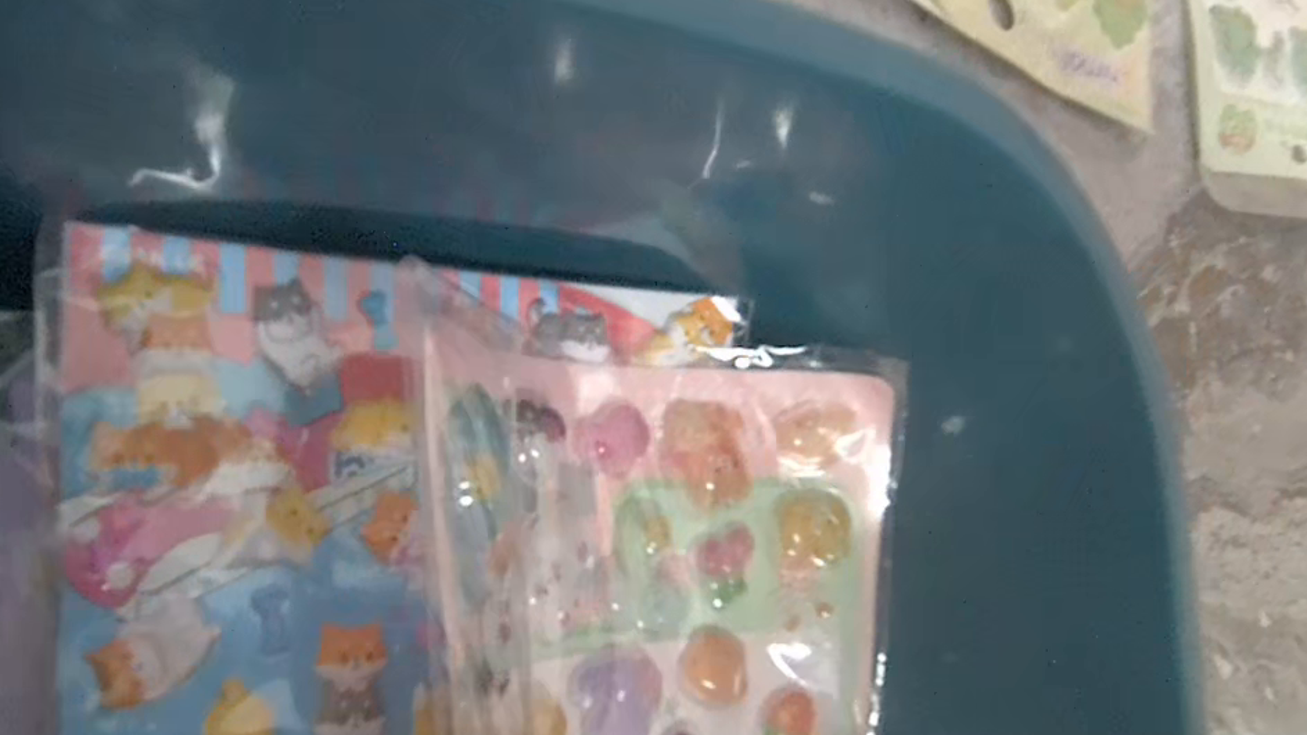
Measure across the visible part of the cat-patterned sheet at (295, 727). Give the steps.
Real span ≈ 4.0 cm
Edge pixels: (60, 732), (447, 725)
Span in the image = √((447 - 60)² + (732 - 725)²) = 387 px
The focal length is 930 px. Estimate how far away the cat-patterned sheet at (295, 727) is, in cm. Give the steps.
Depth = focal length × real span / span in the image = 930 × 4.0 / 387 = 9.6 cm
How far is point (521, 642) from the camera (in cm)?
11.2
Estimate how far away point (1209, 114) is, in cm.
22.4
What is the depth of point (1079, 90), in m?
0.205
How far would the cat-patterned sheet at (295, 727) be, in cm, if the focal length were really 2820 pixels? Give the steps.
Depth = focal length × real span / span in the image = 2820 × 4.0 / 387 = 29.1 cm
